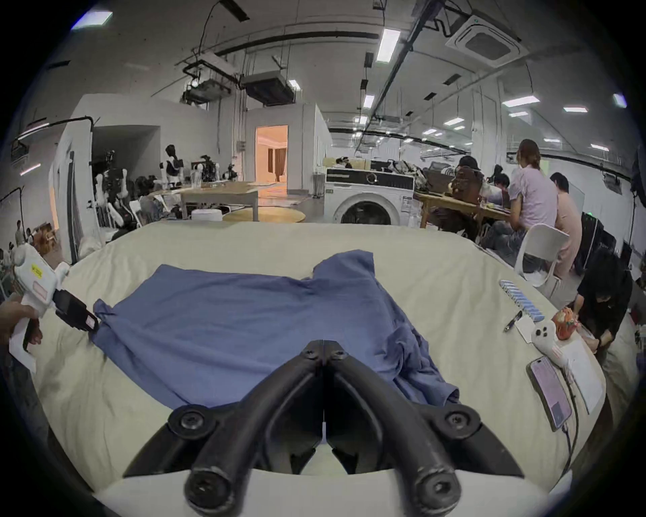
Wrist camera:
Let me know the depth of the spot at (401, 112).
5.89m
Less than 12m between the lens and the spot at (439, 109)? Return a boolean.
true
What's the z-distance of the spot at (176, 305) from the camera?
0.31m
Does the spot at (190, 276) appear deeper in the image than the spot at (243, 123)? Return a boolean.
false
